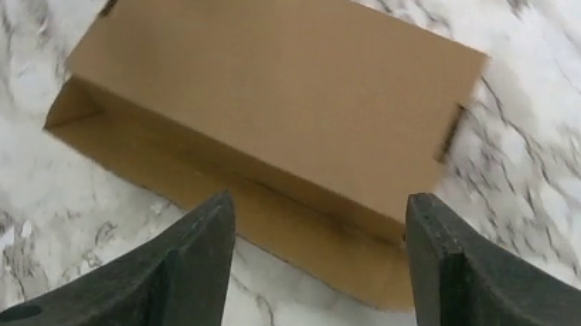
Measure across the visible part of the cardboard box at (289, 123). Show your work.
True size: about 17.9 cm
Edges: (81, 41), (436, 182)
Apparent size = sqrt((436 - 81)^2 + (182 - 41)^2) = 382 px
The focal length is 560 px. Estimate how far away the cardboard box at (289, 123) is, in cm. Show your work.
Distance from the camera = focal length * true size / apparent size = 560 * 17.9 / 382 = 26.2 cm
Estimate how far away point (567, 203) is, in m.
0.294
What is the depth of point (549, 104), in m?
0.313
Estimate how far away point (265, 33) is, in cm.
26.7
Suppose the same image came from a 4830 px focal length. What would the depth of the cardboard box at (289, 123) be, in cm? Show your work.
Distance from the camera = focal length * true size / apparent size = 4830 * 17.9 / 382 = 226.3 cm
